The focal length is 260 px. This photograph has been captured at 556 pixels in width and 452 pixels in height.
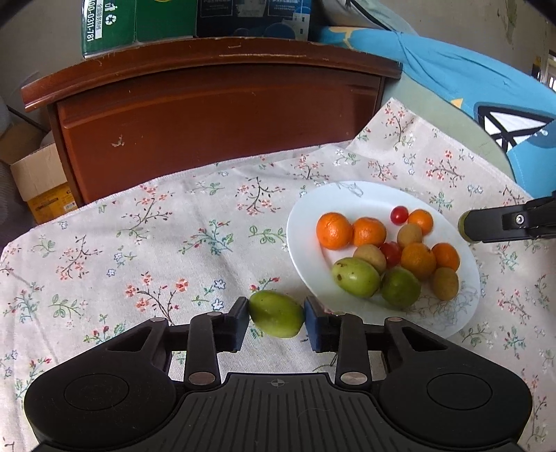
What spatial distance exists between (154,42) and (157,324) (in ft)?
0.782

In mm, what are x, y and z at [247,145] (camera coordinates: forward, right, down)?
(311, -39, -119)

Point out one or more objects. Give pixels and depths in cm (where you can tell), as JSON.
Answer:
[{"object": "brown wooden cabinet", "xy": [215, 115], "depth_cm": 26.1}, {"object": "white plate", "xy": [302, 222], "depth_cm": 23.9}, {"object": "cardboard box", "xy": [38, 181]}, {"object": "cloth", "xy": [138, 243], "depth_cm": 21.7}, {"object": "green fruit", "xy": [276, 314], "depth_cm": 13.8}]

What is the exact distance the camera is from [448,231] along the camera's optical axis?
254 millimetres

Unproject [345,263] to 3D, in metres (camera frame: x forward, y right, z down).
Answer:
(0.184, 0.049, 0.017)

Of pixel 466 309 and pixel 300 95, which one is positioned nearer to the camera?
pixel 466 309

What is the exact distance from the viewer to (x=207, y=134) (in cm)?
27.5

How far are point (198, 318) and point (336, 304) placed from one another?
0.109 metres

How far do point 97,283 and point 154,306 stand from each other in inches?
2.54

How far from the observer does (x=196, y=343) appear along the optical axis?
0.257 ft

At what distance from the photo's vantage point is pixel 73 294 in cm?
17.0

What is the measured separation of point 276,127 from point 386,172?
0.173m

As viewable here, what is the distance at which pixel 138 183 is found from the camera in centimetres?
26.8

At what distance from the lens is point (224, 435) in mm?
41

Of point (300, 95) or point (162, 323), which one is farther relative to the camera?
point (300, 95)

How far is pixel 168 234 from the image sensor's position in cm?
22.9

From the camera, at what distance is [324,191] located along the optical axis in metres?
0.280

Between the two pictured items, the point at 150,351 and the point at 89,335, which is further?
the point at 89,335
